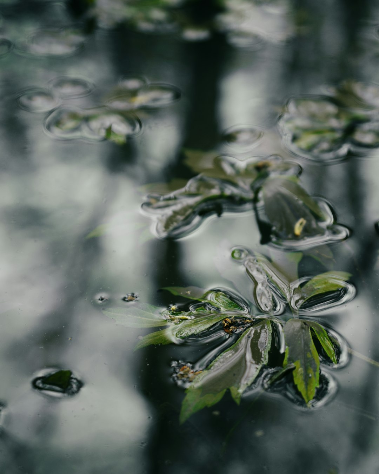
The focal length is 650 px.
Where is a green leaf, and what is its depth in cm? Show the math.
Position in the image: (230, 370)
Endpoints: (179, 419), (271, 330)
Size in pixels = sqrt((271 - 179)^2 + (419 - 330)^2) = 128 px
True size: about 6.1 cm
Depth = focal length * true size / size in pixels = 650 * 6.1 / 128 = 31.0 cm
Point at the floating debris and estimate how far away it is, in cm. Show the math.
Position in the image: (57, 383)
Endpoints: (32, 381), (82, 384)
Size in pixels = sqrt((82 - 32)^2 + (384 - 381)^2) = 50 px
True size: about 2.5 cm
Depth = focal length * true size / size in pixels = 650 * 2.5 / 50 = 32.5 cm
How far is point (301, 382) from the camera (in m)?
0.306
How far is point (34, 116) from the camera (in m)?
0.462
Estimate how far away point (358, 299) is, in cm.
34.3
